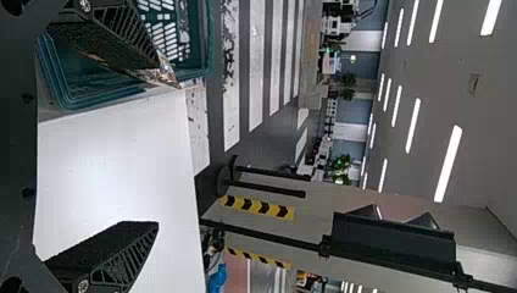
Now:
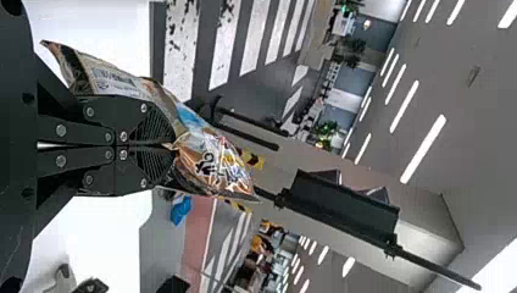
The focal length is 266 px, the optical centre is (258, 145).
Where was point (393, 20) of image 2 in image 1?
[375, 49]
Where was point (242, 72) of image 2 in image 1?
[251, 128]
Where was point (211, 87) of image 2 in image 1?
[226, 148]
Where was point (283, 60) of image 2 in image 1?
[285, 108]
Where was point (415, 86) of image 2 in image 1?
[417, 103]
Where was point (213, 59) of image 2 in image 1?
[224, 122]
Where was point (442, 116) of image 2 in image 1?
[456, 127]
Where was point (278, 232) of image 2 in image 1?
[317, 283]
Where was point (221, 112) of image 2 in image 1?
[239, 171]
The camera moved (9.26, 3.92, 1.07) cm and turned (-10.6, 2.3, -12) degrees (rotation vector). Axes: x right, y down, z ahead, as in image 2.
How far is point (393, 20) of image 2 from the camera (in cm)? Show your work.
Match in image 1: (375, 49)
Lens distortion: small
With the camera's turn undone = (375, 49) rotated by (10.6, -2.3, 12) degrees = (395, 20)
Parallax in x = 395 - 393 = 2 px, too small to triangulate
Depth by eye: about 1258.3 cm
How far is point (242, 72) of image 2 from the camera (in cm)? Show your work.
Match in image 1: (251, 128)
Lens distortion: small
With the camera's turn undone = (251, 128) rotated by (10.6, -2.3, 12) degrees = (249, 75)
Parallax in x = 249 - 242 = 7 px, too small to triangulate
Depth by eye: about 339.5 cm
